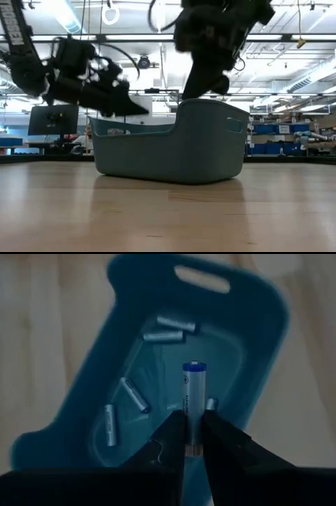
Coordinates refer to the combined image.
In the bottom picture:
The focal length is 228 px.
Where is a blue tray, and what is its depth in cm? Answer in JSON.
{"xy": [94, 397], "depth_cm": 23.2}
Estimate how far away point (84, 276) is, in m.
0.290
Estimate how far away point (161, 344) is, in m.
0.242
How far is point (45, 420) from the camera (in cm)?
26.4
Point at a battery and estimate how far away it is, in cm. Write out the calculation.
Location: (193, 397)
Edges: (195, 361), (195, 456)
Span in the image = 456 − 361 = 95 px
Real span ≈ 4.3 cm
Depth = focal length × real span / span in the image = 228 × 4.3 / 95 = 10.3 cm
